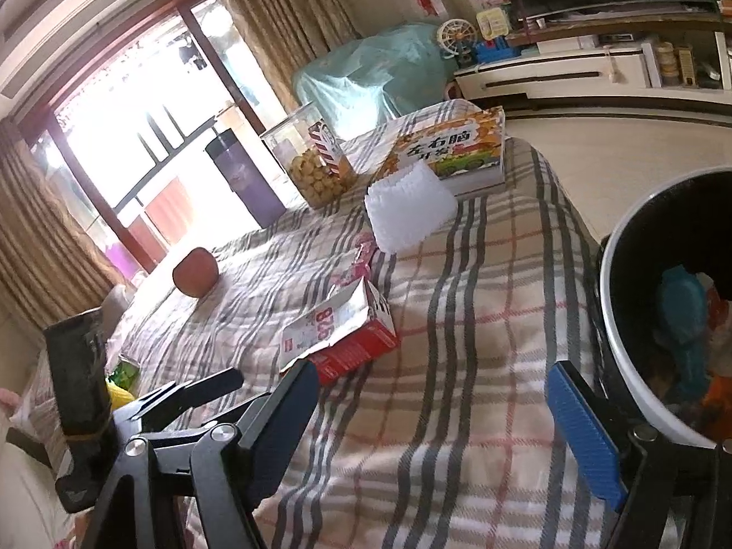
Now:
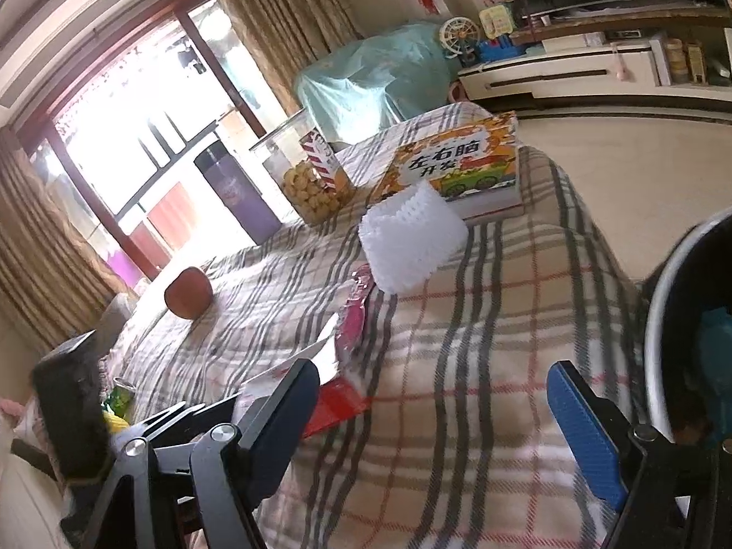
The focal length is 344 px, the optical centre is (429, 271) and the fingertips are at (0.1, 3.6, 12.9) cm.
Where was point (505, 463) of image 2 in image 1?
[487, 380]
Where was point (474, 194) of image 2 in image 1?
[463, 173]
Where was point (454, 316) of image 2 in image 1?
[444, 269]
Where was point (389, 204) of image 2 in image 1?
[389, 179]
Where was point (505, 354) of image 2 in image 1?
[486, 293]
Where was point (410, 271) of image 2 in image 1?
[408, 234]
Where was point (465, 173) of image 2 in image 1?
[456, 157]
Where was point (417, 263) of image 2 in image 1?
[414, 228]
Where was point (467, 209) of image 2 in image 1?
[458, 186]
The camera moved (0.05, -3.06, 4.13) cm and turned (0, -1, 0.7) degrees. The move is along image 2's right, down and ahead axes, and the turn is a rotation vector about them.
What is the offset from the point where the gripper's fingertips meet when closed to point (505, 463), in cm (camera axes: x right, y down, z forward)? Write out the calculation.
Match in image 1: (487, 380)
Lens distortion: too large to triangulate
Depth: about 14.1 cm
Right of the camera: about 3.6 cm
Down from the camera: about 9.1 cm
Offset = (right, down, depth) - fingertips = (3.6, 9.1, 14.1) - (0.1, 3.6, 12.9) = (3.5, 5.5, 1.2) cm
Between the fingers? no
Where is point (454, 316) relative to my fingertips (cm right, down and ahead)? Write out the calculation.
Match in image 1: (444, 269)
Lens distortion: small
Without the rotation = (444, 269) rotated by (0, 1, -0.7) degrees = (450, 269)
Disparity in y = 269 - 316 = -47 px
Pixels from centre = 269 - 271 = -2 px
Depth = (focal length * move down - pixels from centre * move ahead) / disparity = (344 * (-3.06) - (-2) * 4.13) / (-47) = (-1052.64 - (-8.26)) / (-47) = -1044.38 / (-47) = 22.2 cm
Right of the camera = (x - centre x) * depth / focal length = (454 - 429) * 22.2 / 344 = 1.6 cm
Down from the camera = (y - centre y) * depth / focal length = (316 - 271) * 22.2 / 344 = 2.9 cm
Offset = (right, down, depth) - fingertips = (1.6, 2.9, 22.2) - (0.1, 3.6, 12.9) = (1.5, -0.7, 9.3) cm
Between the fingers? no
